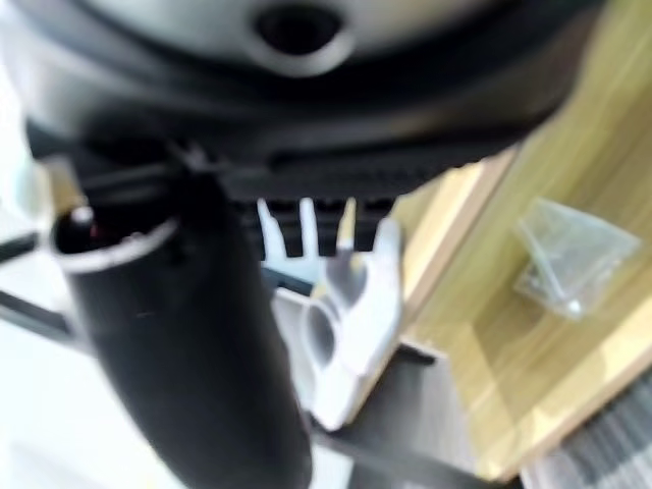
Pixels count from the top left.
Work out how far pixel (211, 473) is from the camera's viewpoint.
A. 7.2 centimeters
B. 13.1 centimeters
A.
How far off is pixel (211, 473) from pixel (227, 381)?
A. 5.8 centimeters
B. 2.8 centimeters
B.
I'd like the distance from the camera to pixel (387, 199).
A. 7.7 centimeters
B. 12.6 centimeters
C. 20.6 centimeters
B.
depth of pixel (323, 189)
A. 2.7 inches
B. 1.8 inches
A.
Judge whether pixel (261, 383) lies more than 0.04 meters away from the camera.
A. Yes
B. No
A.
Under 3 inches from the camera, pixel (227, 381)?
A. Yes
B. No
A.
